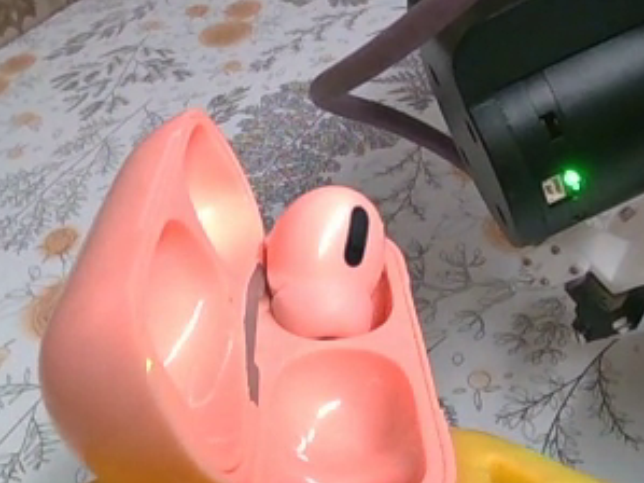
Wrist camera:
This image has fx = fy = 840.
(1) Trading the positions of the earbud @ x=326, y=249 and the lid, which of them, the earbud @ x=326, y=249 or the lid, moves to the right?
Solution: the lid
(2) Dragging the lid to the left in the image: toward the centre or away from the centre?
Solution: away from the centre
